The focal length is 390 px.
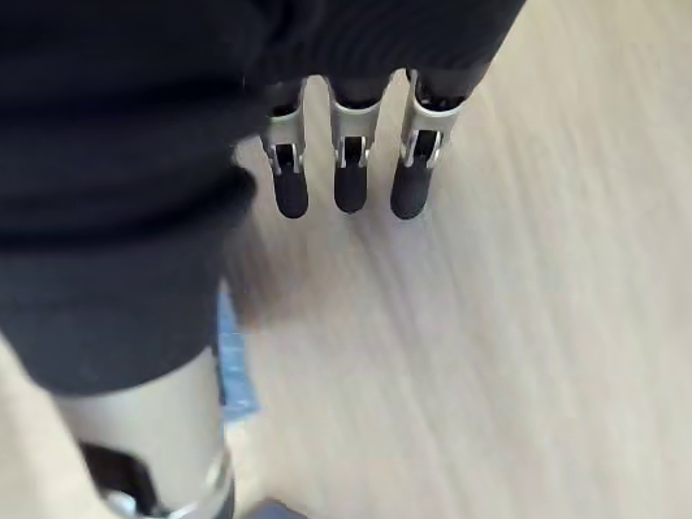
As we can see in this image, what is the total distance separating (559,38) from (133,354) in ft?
0.38

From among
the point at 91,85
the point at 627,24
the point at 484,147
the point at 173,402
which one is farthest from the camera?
the point at 484,147

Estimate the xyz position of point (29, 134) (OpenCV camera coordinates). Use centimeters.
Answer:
(-3.4, -1.4, 4.1)

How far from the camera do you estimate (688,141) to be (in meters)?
0.09

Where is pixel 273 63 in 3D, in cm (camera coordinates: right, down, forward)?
(-1.2, -3.1, 6.5)

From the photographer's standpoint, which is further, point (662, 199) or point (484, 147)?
point (484, 147)

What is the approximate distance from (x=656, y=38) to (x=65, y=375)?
0.423 ft

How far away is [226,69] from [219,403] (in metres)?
0.06

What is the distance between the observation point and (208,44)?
4.8 cm

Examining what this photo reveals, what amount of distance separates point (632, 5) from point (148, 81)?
0.328 ft

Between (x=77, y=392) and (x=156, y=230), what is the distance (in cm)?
2.7

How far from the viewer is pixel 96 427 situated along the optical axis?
59 millimetres

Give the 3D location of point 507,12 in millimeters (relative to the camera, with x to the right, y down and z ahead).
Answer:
(26, -40, 70)

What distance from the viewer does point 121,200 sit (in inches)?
1.94

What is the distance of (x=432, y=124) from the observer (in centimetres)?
10.8

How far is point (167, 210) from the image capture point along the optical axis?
53 millimetres

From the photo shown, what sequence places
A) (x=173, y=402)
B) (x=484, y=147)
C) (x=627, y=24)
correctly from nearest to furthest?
(x=173, y=402), (x=627, y=24), (x=484, y=147)

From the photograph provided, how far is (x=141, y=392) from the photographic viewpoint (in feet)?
0.21

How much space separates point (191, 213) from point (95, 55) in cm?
2.1

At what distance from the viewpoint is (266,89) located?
6.6 cm

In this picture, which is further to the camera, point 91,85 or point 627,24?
point 627,24

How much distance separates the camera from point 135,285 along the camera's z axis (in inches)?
2.21

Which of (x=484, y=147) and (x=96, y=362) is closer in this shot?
(x=96, y=362)
